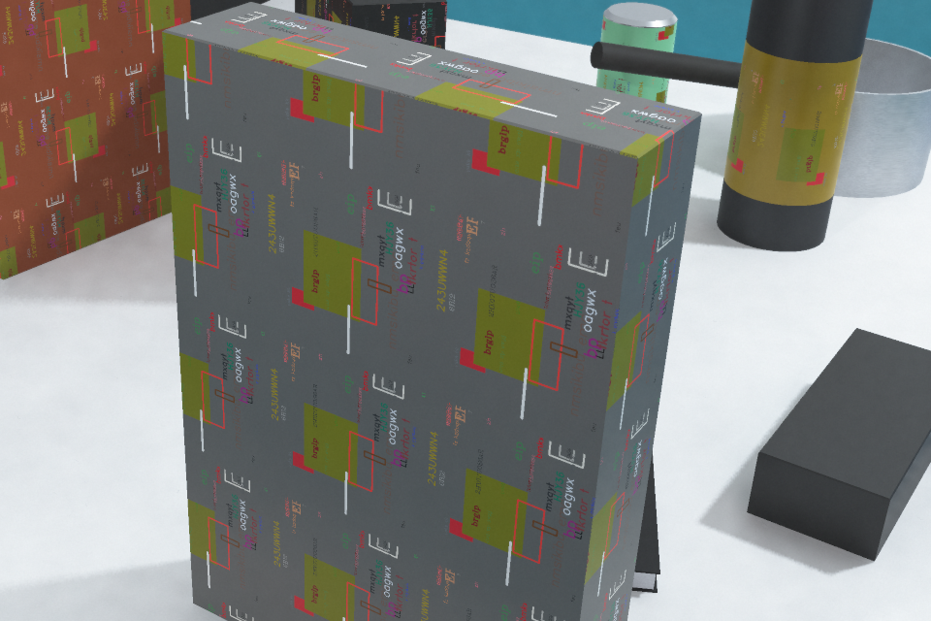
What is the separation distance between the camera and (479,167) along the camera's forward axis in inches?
18.56

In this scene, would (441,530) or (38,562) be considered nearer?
(441,530)

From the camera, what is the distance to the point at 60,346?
0.88m

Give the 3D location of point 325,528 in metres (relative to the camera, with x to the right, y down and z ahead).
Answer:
(-0.062, 0.096, 0.591)

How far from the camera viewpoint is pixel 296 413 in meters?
0.57

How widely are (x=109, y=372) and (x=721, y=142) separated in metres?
0.66

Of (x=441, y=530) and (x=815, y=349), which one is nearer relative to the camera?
(x=441, y=530)

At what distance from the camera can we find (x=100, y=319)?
35.78 inches

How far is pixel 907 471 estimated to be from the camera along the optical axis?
2.396 ft

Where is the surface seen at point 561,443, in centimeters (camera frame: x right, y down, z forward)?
(3.6, 5.0, 50.1)

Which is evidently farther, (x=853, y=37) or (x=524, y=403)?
(x=853, y=37)

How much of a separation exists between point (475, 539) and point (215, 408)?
0.14 meters

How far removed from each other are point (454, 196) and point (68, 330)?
0.49 metres

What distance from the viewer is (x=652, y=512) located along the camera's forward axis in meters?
0.73

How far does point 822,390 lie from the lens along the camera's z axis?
799mm

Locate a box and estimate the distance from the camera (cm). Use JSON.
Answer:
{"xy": [414, 323], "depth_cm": 51.6}

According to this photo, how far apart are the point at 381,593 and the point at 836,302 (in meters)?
0.53

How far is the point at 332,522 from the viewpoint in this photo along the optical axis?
1.925ft
